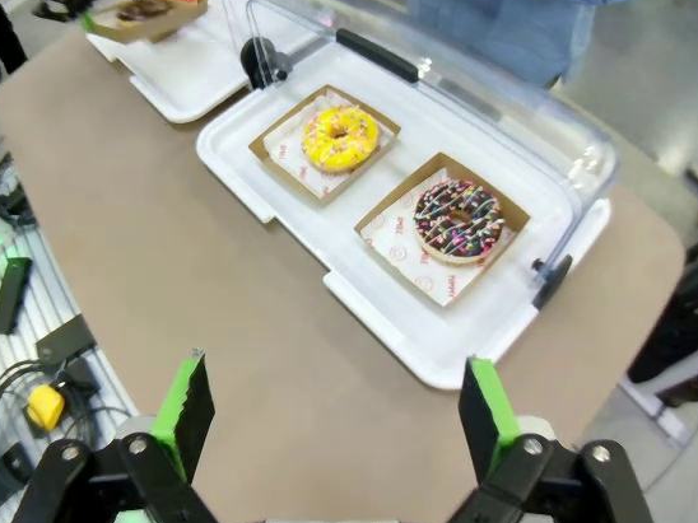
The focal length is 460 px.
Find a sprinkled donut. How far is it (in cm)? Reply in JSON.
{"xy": [457, 215], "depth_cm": 45.8}
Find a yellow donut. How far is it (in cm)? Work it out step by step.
Position in the image: (341, 135)
Opposite edges: (303, 139), (377, 139)
Size in pixels = 377 - 303 = 74 px
Actual size ~ 9.0 cm
Distance from the camera = focal length * actual size / size in pixels = 460 * 9.0 / 74 = 55.9 cm
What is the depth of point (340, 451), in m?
0.405
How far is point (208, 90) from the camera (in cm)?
66.7
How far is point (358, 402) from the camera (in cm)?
42.5
